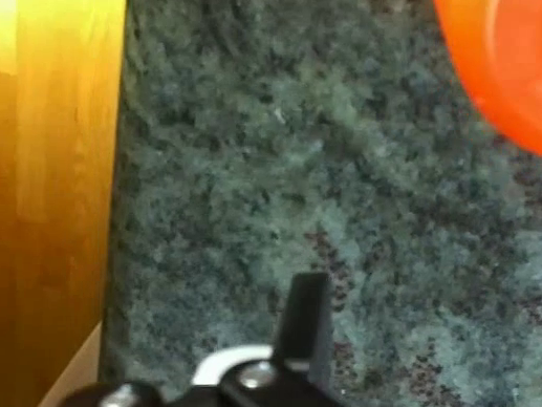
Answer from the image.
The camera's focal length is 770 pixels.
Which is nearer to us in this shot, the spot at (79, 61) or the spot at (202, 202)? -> The spot at (202, 202)
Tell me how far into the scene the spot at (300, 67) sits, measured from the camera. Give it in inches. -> 9.3 inches
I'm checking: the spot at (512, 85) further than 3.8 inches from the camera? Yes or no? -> Yes
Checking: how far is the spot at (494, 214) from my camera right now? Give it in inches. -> 9.5 inches
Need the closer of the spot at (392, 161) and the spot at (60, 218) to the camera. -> The spot at (392, 161)
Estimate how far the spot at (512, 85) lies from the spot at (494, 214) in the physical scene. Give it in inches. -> 4.4 inches
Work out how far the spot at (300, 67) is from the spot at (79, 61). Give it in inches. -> 45.3 inches
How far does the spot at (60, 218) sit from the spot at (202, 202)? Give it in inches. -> 50.1 inches
